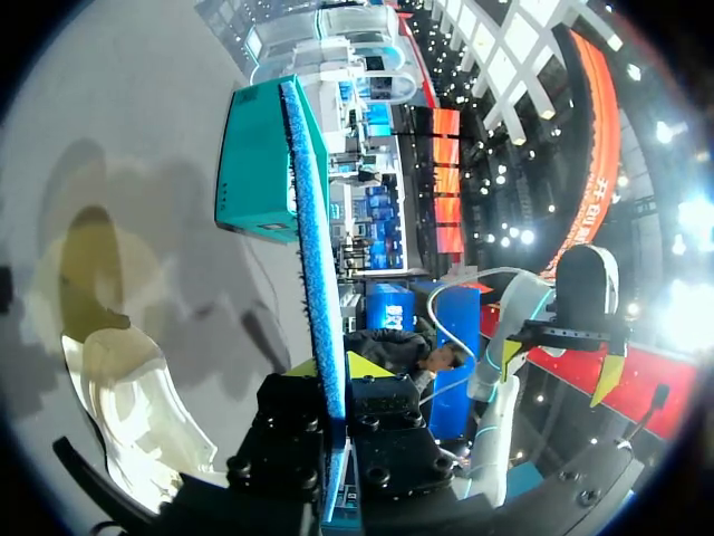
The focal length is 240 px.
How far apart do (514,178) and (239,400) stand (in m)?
6.153

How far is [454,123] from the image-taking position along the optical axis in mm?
5810

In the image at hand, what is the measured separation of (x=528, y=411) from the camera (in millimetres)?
3222

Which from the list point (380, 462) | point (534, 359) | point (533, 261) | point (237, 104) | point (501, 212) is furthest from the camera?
point (501, 212)

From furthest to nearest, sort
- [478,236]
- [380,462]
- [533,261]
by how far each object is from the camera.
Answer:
[478,236]
[533,261]
[380,462]

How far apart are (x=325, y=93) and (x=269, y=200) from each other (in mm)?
5268

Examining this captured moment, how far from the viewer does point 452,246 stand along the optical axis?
617.4 cm

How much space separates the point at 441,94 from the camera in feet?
18.902

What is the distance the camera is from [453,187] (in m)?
6.126

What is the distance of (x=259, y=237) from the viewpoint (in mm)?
526

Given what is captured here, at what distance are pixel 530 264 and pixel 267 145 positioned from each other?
545.6 cm

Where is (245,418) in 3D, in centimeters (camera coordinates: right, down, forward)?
(-21.3, 30.9, 37.8)

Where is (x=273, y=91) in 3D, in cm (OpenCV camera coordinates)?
(-14.6, -34.0, 34.4)

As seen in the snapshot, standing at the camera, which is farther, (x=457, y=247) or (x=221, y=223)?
(x=457, y=247)

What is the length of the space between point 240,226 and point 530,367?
5.487m

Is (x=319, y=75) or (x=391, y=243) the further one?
(x=391, y=243)

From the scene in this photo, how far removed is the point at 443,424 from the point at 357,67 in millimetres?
7043

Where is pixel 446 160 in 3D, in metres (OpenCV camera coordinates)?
(2.876, -3.181, 6.076)

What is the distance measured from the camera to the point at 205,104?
0.903 ft

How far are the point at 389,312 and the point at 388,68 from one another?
17.613 ft

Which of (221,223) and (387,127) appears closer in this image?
(221,223)

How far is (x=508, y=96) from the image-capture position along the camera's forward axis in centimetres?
321.4

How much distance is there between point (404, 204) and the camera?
20.935 feet
